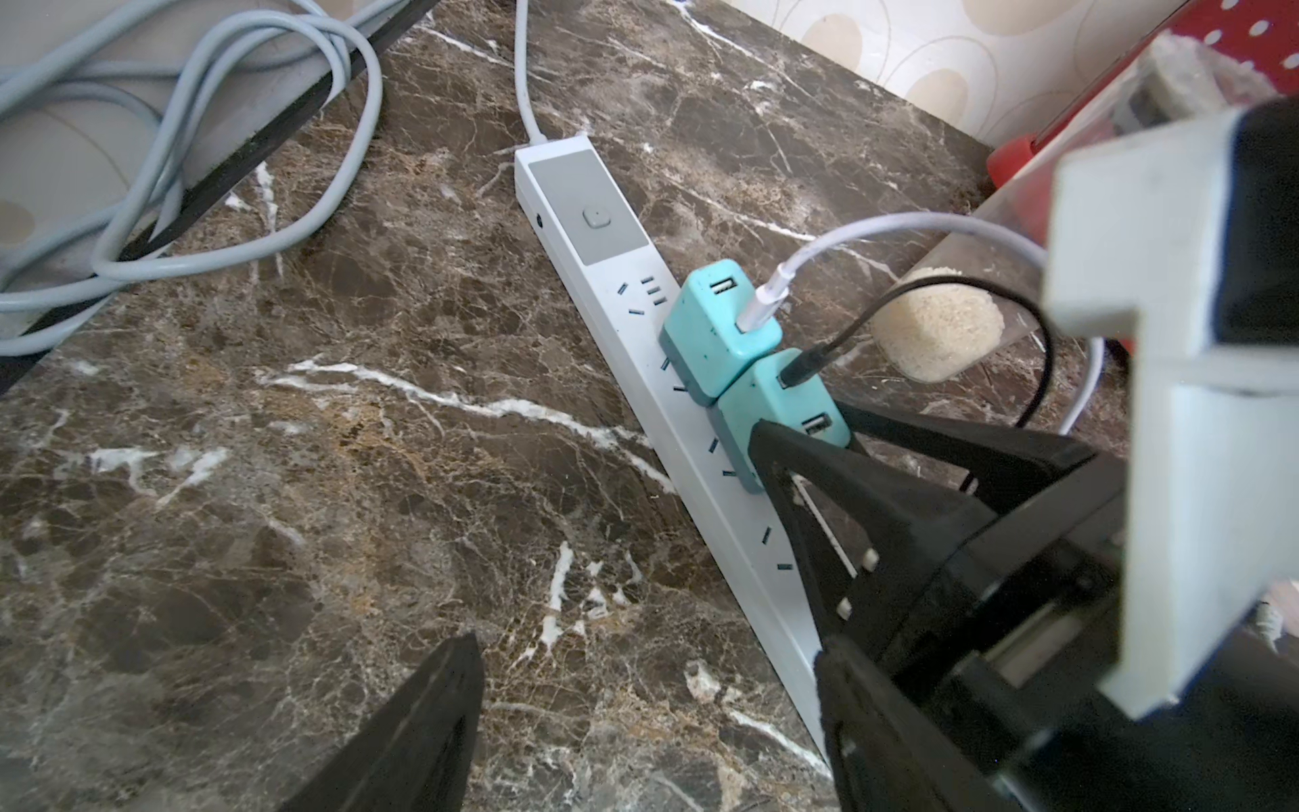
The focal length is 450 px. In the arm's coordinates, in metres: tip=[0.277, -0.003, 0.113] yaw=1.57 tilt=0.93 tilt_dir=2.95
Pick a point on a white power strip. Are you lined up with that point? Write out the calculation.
White power strip: pixel (605, 295)
Where the gripper would land if it went straight down: (582, 649)
Offset right in the image ≈ 0.000 m
Offset up in the image ≈ 0.143 m
Image right, in the arm's axes = (cos(yaw), sin(yaw)) = (cos(1.57), sin(1.57)) = (0.001, 1.000)
Image up, in the arm's axes = (-sin(yaw), cos(yaw)) = (-1.000, 0.001)
Move = offset right × image right + offset up × image up = 0.000 × (0.001, 1.000) + 0.143 × (-1.000, 0.001) = (-0.143, 0.000) m
Target = tip + move = (0.277, -0.003) + (-0.143, 0.000) = (0.134, -0.003) m
Length of the move = √((-0.143)² + 0.000²) = 0.143 m
Lined up (within 0.02 m)? 0.143 ≥ 0.02, so no
